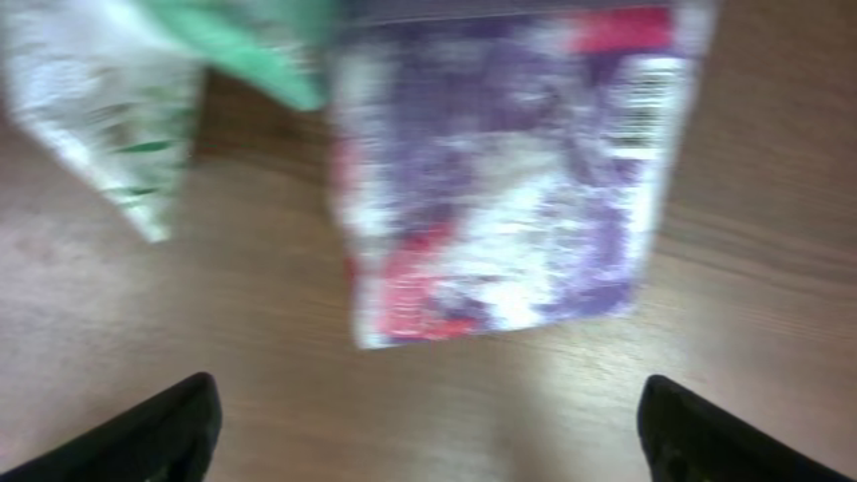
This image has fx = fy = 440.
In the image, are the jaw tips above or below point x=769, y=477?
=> The jaw tips appear above point x=769, y=477 in the image.
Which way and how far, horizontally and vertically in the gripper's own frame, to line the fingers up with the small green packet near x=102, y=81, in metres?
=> Move the gripper 0.122 m to the left and 0.058 m up.
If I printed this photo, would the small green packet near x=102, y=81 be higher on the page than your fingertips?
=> Yes.
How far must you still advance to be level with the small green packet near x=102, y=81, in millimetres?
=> 100 mm from the fingertips.
